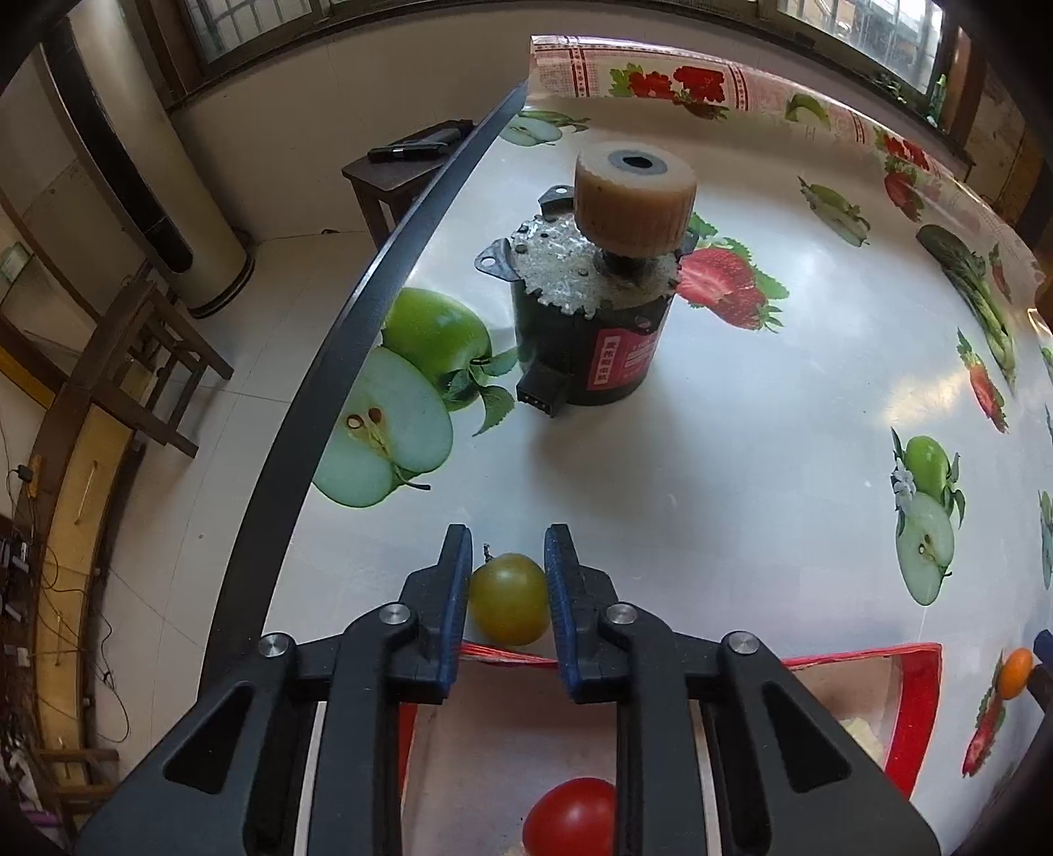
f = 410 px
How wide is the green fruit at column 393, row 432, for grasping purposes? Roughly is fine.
Around 4 centimeters, I'd say.
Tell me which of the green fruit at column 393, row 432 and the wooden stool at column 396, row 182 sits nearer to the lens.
The green fruit is closest.
